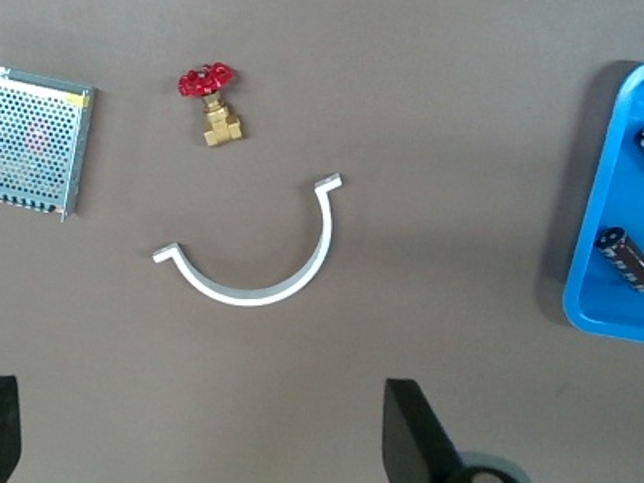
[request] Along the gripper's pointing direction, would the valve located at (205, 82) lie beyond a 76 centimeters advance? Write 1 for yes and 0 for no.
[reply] 0
